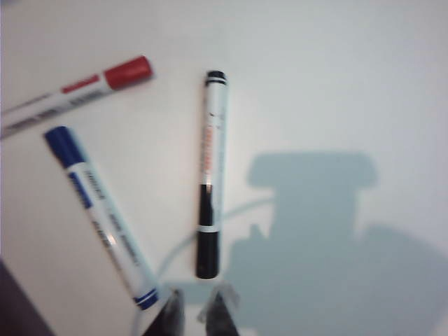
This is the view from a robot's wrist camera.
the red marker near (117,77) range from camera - 23 cm.
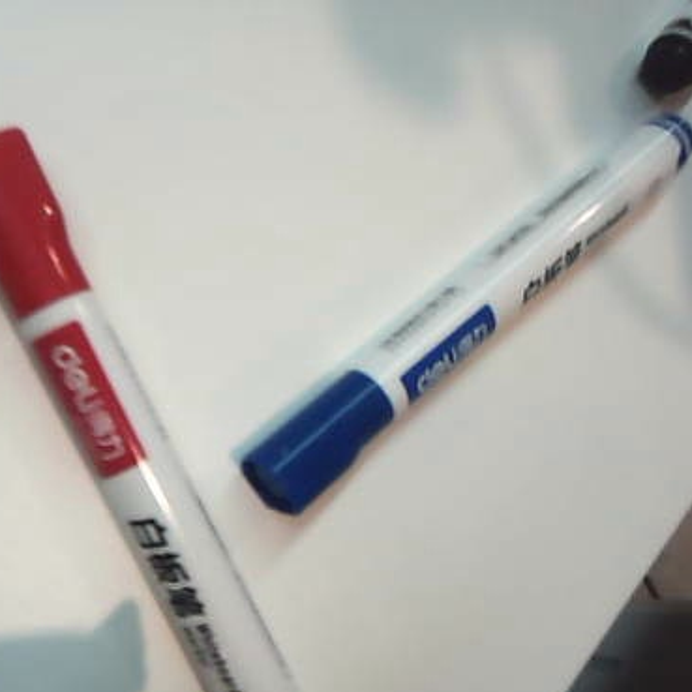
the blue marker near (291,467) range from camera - 17 cm.
